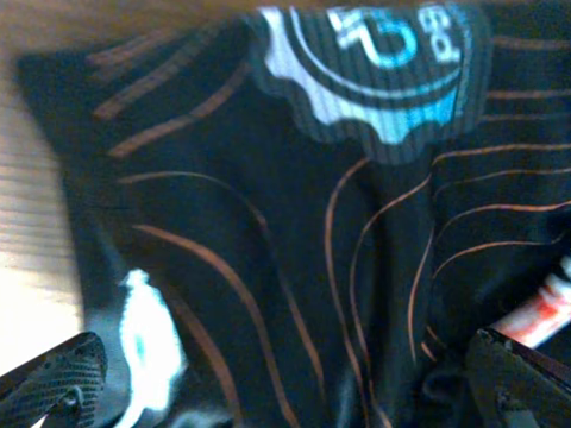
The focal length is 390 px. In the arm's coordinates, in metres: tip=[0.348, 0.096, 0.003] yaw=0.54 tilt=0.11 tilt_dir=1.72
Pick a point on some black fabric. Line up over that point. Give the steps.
Black fabric: at (356, 214)
Spot straight below the gripper: (281, 326)
Gap right in the image: about 0.019 m
Gap up in the image: about 0.030 m
Image right, in the arm's axes = (cos(yaw), sin(yaw)) = (cos(0.54), sin(0.54)) = (0.858, 0.514)
Image up, in the arm's axes = (-sin(yaw), cos(yaw)) = (-0.514, 0.858)
Move = gap right * image right + gap up * image up = 0.019 * (0.858, 0.514) + 0.030 * (-0.514, 0.858) = (0.001, 0.036) m
Goal = tip + move = (0.348, 0.096) + (0.001, 0.036) = (0.349, 0.132) m
Distance to move = sqrt(0.001^2 + 0.036^2) = 0.036 m
Lined up already (within 0.02 m)? 0.036 >= 0.02, so no
